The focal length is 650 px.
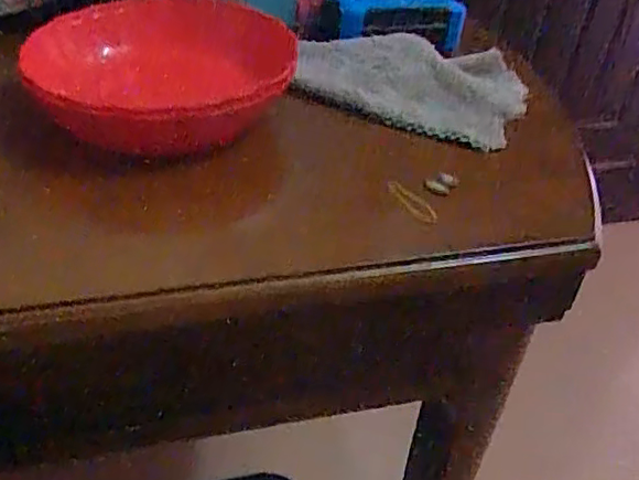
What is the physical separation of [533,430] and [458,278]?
169.3 cm

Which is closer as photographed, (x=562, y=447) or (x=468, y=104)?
(x=468, y=104)

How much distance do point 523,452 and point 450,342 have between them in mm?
1655

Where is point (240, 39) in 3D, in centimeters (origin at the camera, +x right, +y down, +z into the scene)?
(-7.1, -17.9, 57.2)

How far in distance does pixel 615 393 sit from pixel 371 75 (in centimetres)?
160.8

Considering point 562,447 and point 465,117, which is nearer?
point 465,117

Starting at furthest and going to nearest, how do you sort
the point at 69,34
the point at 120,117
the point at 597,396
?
the point at 597,396 > the point at 120,117 > the point at 69,34

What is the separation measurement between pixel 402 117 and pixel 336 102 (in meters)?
0.058

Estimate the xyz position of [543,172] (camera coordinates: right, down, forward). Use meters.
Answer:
(0.193, -0.060, 0.597)

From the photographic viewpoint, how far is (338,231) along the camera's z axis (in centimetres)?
65.5

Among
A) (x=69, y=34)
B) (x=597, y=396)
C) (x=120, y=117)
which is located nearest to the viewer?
(x=69, y=34)

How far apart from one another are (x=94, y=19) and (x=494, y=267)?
386 mm

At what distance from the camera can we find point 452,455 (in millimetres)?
615

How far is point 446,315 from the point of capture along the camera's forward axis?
47.0 cm

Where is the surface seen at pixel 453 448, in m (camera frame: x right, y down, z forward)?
(0.118, 0.186, 0.611)

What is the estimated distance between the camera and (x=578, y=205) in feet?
2.082

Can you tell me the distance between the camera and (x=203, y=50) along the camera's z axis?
2.012ft

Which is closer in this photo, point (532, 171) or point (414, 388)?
point (414, 388)

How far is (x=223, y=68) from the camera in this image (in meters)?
0.607

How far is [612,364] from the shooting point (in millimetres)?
1941

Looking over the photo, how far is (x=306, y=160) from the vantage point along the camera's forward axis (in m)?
0.607

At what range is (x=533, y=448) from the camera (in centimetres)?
195.3

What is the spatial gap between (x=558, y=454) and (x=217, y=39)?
1.746m
